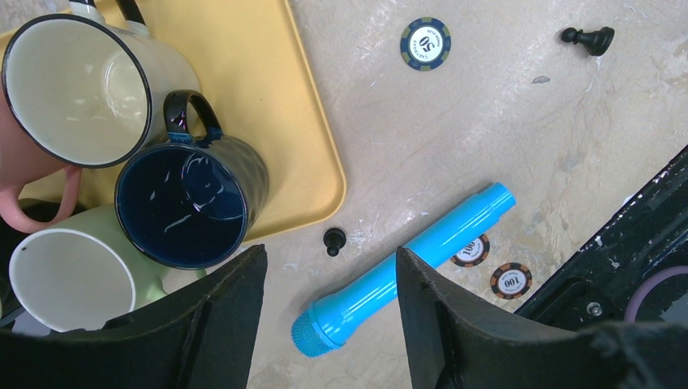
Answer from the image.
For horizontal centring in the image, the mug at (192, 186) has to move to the right.
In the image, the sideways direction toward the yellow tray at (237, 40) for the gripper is left.
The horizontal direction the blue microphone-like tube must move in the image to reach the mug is left.
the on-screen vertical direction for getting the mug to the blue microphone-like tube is down
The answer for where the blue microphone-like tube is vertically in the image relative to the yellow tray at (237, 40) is down.
